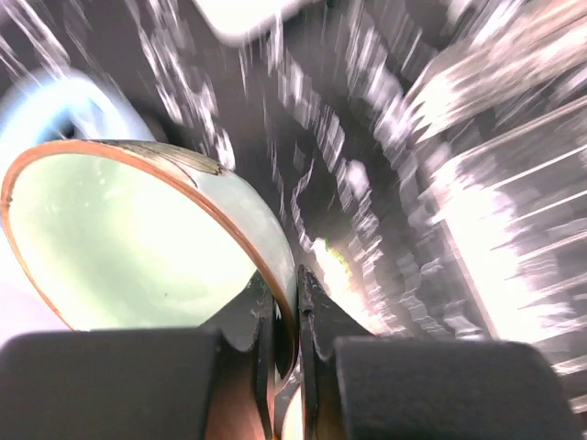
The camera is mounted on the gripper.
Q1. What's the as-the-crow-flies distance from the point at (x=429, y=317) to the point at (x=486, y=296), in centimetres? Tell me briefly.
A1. Best guess: 5.1 cm.

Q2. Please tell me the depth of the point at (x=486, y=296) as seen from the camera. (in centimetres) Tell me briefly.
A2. About 30.5 cm.

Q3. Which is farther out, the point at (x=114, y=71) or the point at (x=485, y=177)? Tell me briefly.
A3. The point at (x=114, y=71), by depth.

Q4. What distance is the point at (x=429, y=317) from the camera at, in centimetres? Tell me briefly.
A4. Close to 31.7 cm.

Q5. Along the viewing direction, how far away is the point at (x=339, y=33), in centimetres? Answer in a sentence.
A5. Its depth is about 31.0 cm.

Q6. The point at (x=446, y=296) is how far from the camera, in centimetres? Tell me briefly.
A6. 31.3 cm.

